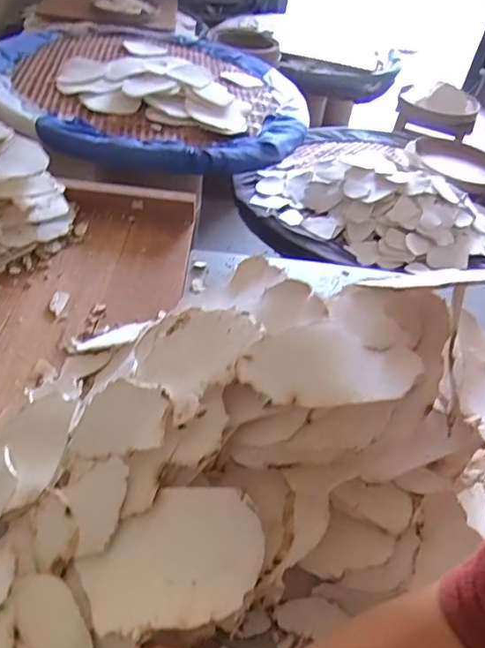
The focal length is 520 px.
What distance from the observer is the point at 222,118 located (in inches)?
48.98

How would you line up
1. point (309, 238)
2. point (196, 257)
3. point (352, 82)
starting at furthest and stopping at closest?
1. point (352, 82)
2. point (309, 238)
3. point (196, 257)

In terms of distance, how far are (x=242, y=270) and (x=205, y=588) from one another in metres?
0.347

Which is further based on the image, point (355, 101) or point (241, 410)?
point (355, 101)

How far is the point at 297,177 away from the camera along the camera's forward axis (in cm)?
150.8

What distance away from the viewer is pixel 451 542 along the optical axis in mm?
505

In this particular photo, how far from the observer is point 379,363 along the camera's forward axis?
0.435 metres

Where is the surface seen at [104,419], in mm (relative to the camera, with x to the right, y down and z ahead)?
(-140, 97, 530)

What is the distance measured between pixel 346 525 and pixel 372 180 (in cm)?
105.8

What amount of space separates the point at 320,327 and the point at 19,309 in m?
0.504

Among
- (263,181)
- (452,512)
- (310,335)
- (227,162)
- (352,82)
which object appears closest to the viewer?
(310,335)

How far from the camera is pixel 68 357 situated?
2.334 feet

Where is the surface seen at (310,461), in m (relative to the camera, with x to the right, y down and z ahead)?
(0.062, 0.124, 0.481)

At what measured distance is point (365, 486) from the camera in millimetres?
488

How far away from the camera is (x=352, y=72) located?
2074mm

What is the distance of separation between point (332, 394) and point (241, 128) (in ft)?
3.281

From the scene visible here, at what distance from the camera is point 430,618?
0.299m

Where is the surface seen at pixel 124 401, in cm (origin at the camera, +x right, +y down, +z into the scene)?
(-11.8, 7.7, 52.5)

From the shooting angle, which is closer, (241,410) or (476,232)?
(241,410)

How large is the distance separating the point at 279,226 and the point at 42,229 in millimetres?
663

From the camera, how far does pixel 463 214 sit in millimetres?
1362

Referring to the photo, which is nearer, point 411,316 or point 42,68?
point 411,316

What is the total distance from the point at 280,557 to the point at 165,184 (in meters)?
0.833
